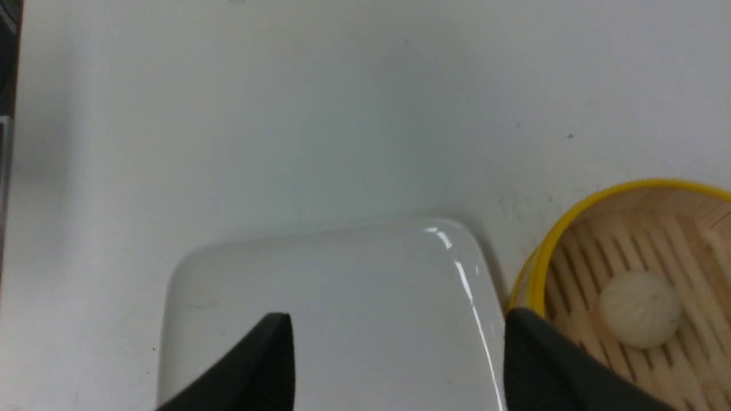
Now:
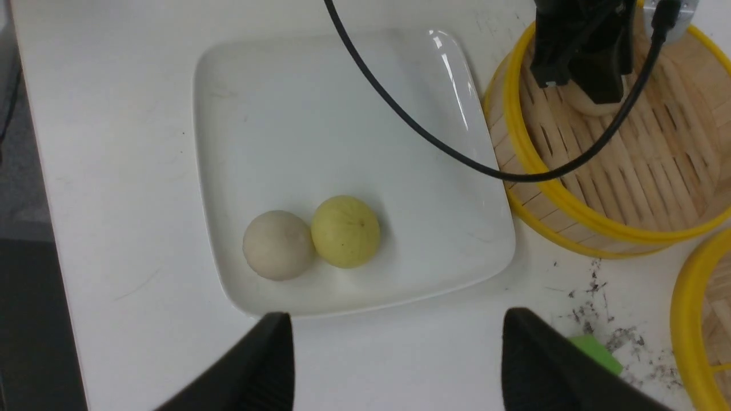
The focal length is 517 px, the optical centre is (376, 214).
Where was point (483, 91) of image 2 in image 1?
[508, 292]
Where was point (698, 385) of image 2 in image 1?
out of view
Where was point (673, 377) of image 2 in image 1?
out of view
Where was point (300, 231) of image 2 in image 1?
out of view
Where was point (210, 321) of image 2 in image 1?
out of view
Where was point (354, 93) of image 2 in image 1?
[352, 297]
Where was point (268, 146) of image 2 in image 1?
hidden
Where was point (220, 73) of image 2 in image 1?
[200, 278]
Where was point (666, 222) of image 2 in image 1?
out of view
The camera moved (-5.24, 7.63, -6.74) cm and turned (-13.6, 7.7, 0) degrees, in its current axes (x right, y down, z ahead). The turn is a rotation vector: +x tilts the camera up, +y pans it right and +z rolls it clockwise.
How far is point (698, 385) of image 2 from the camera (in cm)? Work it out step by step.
Match in image 1: out of view, so can't triangulate
Depth by eye ≈ 40.8 cm
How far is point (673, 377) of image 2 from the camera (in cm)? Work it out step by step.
Match in image 1: out of view, so can't triangulate
Depth by eye ≈ 42.6 cm
